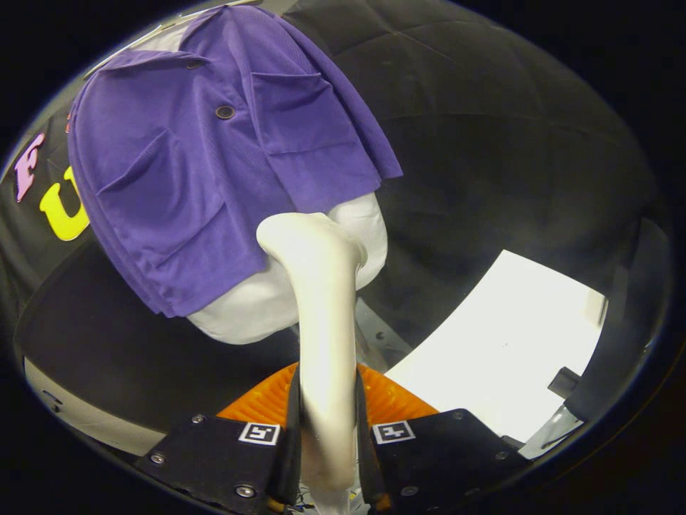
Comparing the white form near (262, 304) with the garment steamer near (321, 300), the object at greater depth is the white form.
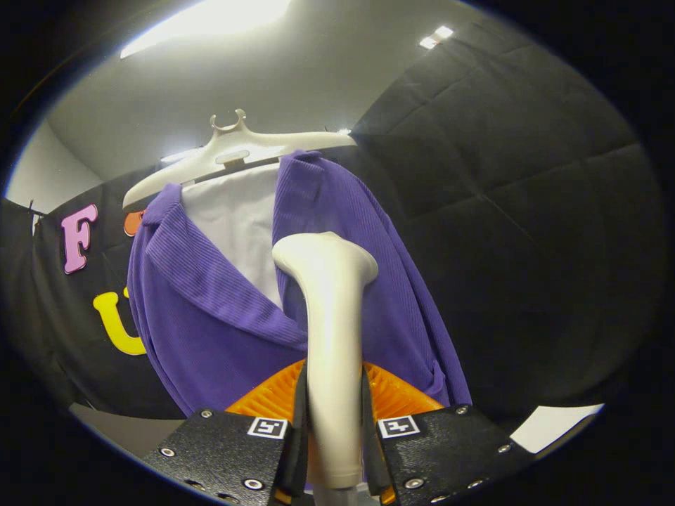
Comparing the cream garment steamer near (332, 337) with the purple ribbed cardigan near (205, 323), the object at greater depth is the purple ribbed cardigan.
